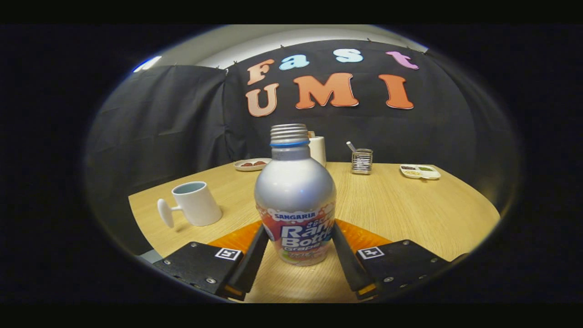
the silver bottle measured width ... 6.0 cm
foreground pick, the wooden table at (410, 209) vs the silver bottle ... The silver bottle
the white cup/the white container farther from lens ... The white container
